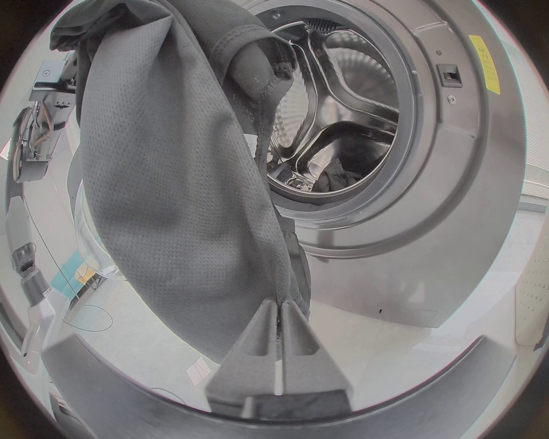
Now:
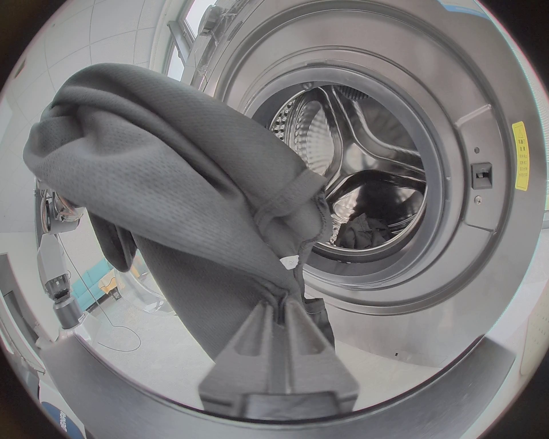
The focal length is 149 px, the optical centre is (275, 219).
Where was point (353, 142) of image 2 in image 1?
[328, 95]
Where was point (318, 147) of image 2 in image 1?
[294, 102]
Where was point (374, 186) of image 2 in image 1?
[349, 142]
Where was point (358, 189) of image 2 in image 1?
[333, 144]
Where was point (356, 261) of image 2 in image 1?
[330, 201]
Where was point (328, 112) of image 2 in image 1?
[303, 68]
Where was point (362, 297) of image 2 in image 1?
[339, 240]
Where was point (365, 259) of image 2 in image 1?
[340, 198]
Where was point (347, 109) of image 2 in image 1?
[322, 63]
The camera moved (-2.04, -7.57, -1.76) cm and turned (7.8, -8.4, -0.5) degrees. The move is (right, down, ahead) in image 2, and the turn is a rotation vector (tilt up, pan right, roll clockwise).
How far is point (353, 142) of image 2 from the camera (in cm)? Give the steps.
Match in image 1: (328, 95)
Lens distortion: too large to triangulate
Estimated depth ~ 33.7 cm
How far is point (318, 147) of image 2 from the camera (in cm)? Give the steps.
Match in image 1: (294, 102)
Lens distortion: too large to triangulate
Estimated depth ~ 43.0 cm
